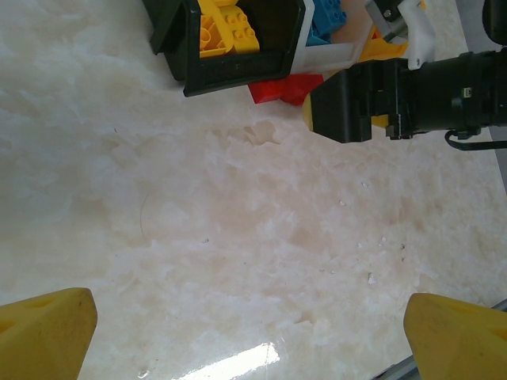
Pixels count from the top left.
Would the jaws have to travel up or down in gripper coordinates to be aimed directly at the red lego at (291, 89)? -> up
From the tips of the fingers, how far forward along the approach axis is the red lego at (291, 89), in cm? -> 27.2
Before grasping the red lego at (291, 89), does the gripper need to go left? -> no
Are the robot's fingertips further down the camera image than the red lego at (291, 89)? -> yes
